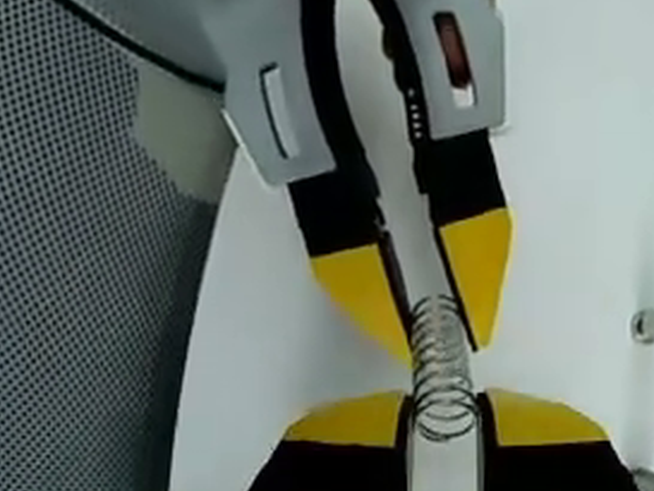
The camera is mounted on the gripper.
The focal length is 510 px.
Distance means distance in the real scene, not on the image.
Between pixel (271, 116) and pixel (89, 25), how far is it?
Approx. 13.6 cm

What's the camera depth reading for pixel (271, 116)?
Approx. 13.8 cm

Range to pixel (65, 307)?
Approx. 22.5 cm

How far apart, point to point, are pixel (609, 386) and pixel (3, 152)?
Approx. 28.8 cm

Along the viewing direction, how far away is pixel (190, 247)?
Approx. 28.9 cm

